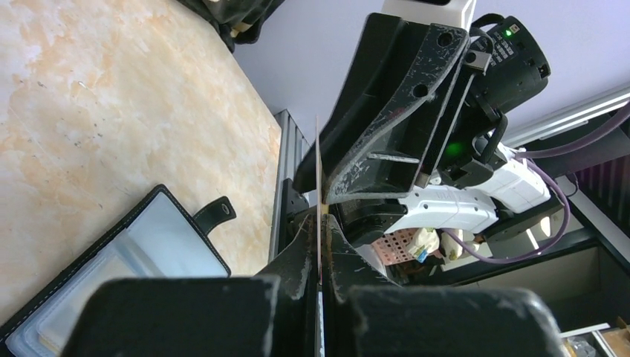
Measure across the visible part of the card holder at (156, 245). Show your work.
True size ≈ 14.5 cm
Edges: (19, 311), (234, 212)
Size in pixels = √((234 - 19)² + (311 - 212)²) = 237 px
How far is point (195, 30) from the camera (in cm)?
43.6
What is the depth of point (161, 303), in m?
0.03
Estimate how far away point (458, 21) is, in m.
0.18
